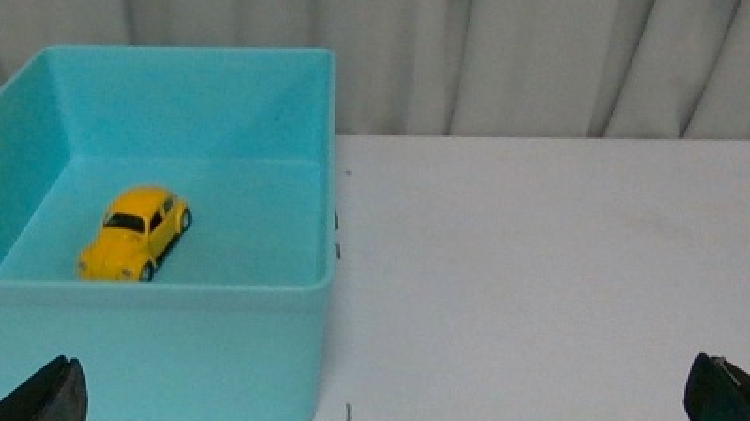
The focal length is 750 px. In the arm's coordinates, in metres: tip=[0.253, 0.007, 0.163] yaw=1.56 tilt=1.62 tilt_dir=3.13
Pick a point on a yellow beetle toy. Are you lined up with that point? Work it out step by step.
Yellow beetle toy: pixel (138, 235)
Where the gripper would land if lowered vertically: below the image
Offset right in the image ≈ -0.117 m
Offset up in the image ≈ 0.346 m
Image right, in the arm's axes = (cos(yaw), sin(yaw)) = (cos(1.56), sin(1.56)) = (0.011, 1.000)
Image up, in the arm's axes = (-sin(yaw), cos(yaw)) = (-1.000, 0.011)
Move = offset right * image right + offset up * image up = -0.117 * (0.011, 1.000) + 0.346 * (-1.000, 0.011) = (-0.347, -0.113) m
Target = tip + move = (0.253, 0.007) + (-0.347, -0.113) = (-0.094, -0.106) m
Distance to move = sqrt((-0.347)^2 + (-0.113)^2) = 0.365 m
Lined up (within 0.02 m)? 0.365 >= 0.02, so no
